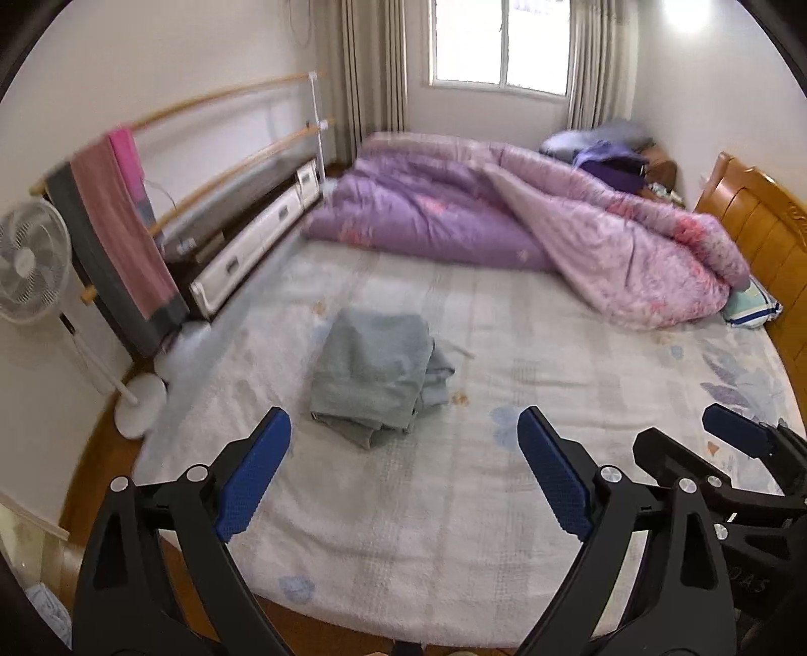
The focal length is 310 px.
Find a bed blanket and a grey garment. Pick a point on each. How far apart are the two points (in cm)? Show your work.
Bed blanket: pixel (651, 265), depth ≈ 71.1 cm
Grey garment: pixel (379, 372), depth ≈ 52.7 cm
Offset in the image plane ≈ 84.1 cm
Depth offset = 71.1 - 52.7 = 18.4 cm
Total distance = √(offset in the image plane² + depth offset²) = √(84.1² + 18.4²) = 86.1 cm
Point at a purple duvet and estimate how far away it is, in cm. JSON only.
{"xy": [421, 206], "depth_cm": 94.9}
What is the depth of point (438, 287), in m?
0.810
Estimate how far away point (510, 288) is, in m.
0.809
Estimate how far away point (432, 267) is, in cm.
86.9
